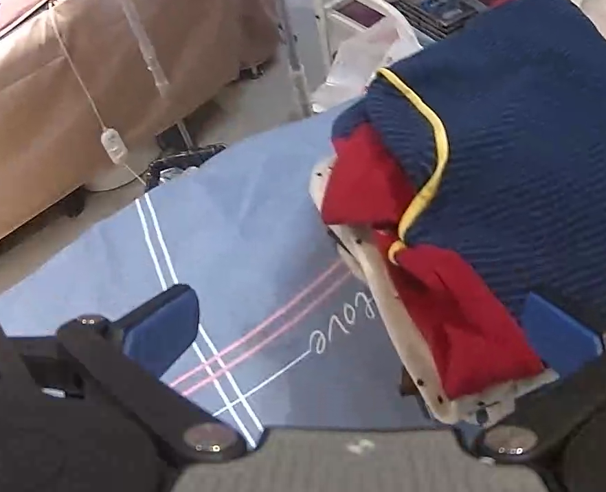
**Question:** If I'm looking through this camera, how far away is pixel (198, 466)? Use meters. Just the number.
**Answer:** 0.061

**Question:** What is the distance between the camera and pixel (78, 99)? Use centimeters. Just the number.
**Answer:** 111.0

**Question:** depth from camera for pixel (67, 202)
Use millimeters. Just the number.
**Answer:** 1465

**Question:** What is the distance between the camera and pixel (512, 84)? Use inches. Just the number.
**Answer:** 12.0

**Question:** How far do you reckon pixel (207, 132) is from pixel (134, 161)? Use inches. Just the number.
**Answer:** 9.3

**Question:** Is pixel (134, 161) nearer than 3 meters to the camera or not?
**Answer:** Yes

